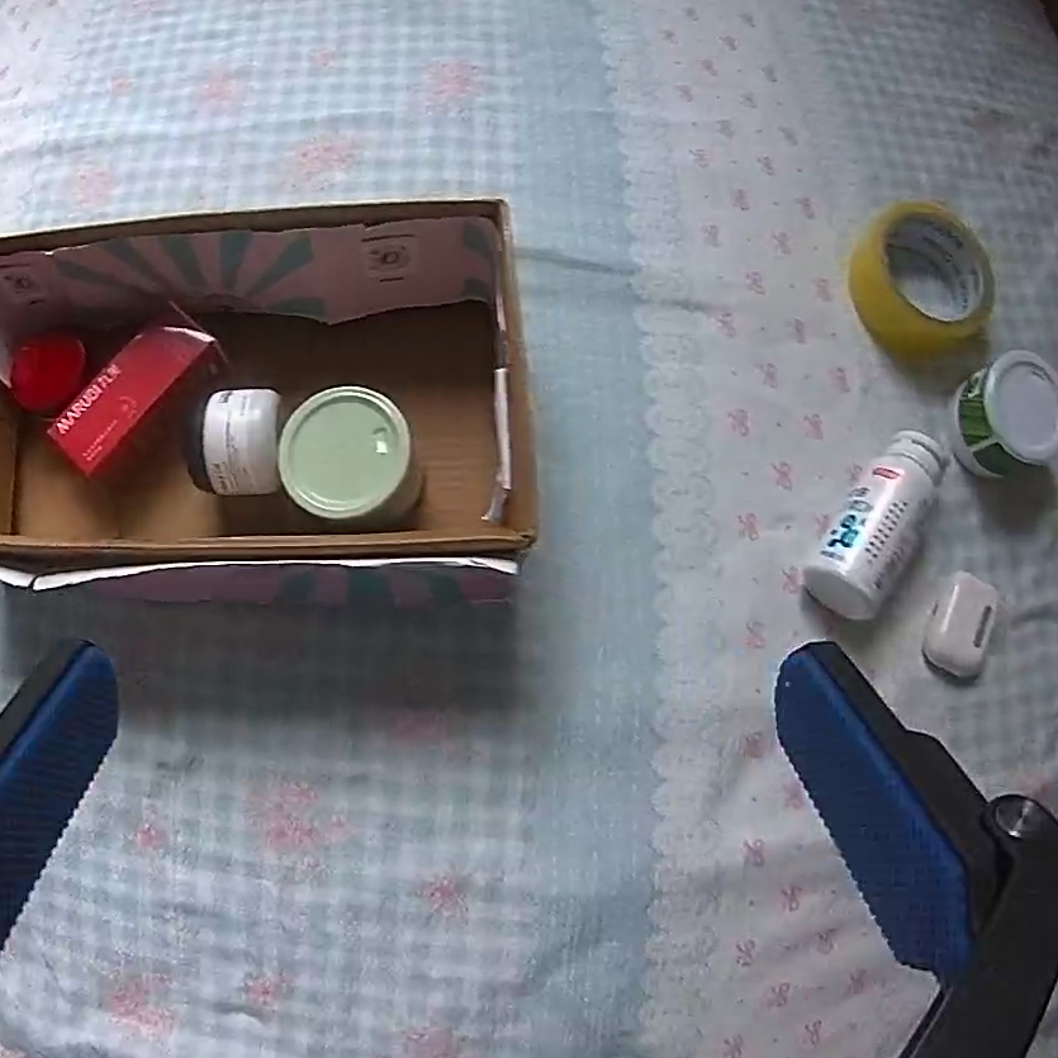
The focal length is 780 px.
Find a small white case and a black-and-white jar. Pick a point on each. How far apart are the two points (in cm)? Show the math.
Small white case: pixel (963, 626), depth ≈ 35.8 cm
Black-and-white jar: pixel (236, 436), depth ≈ 38.0 cm
Offset across the image ≈ 41.2 cm
Depth offset = 38.0 − 35.8 = 2.2 cm
Straight-line distance = √(offset across the image² + depth offset²) = √(41.2² + 2.2²) = 41.3 cm
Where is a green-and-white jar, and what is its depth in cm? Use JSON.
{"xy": [1010, 413], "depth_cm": 36.0}
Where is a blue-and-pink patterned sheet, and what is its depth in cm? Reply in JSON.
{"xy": [314, 69], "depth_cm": 51.7}
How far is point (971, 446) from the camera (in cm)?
38.8
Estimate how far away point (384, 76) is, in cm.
51.1
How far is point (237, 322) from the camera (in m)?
0.452
